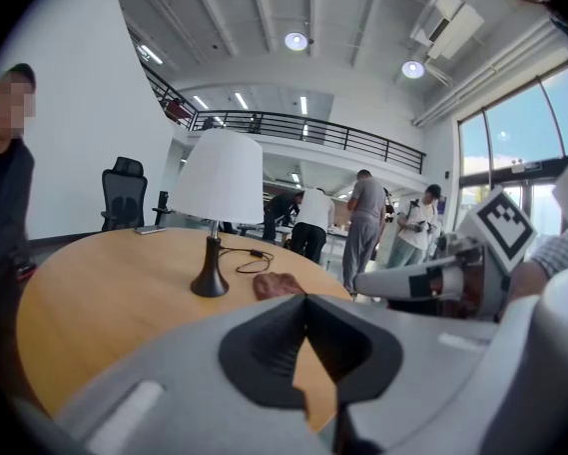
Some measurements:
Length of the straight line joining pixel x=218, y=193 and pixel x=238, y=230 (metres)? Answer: As the crow flies, pixel x=218, y=193 to pixel x=238, y=230 is 1.596 m.
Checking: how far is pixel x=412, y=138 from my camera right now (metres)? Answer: Seen from the camera, pixel x=412, y=138 lies at a depth of 2.978 m.
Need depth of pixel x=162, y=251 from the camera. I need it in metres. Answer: The estimated depth of pixel x=162, y=251 from the camera is 0.461 m.
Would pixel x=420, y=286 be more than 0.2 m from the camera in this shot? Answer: no
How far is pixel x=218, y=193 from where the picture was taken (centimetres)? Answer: The distance between the lens and pixel x=218, y=193 is 23.5 cm.
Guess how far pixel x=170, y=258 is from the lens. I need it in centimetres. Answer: Pixel x=170, y=258 has a depth from the camera of 43.6 cm.
